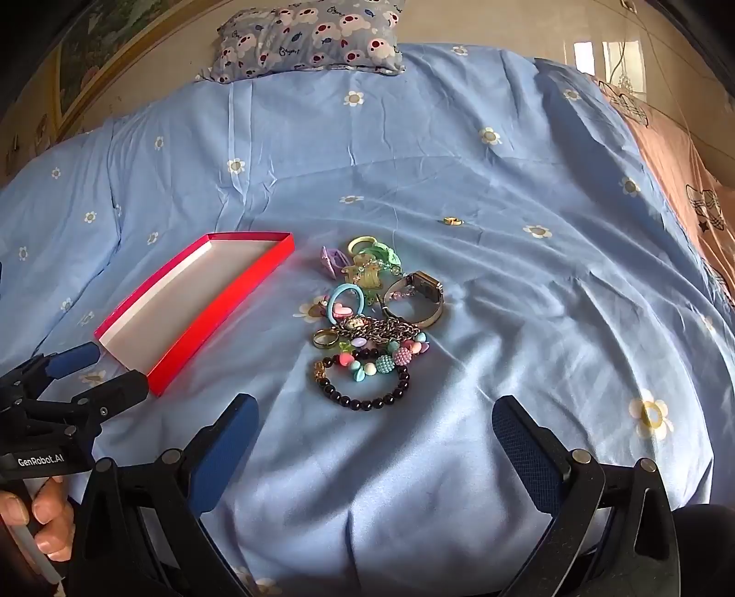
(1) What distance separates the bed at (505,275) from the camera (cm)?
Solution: 27.5
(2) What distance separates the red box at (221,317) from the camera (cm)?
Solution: 28.4
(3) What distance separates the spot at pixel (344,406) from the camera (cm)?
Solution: 18.4
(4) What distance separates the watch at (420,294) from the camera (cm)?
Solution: 27.8
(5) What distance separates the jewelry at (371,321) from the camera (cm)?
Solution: 25.1
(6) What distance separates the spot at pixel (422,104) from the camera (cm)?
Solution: 50.4
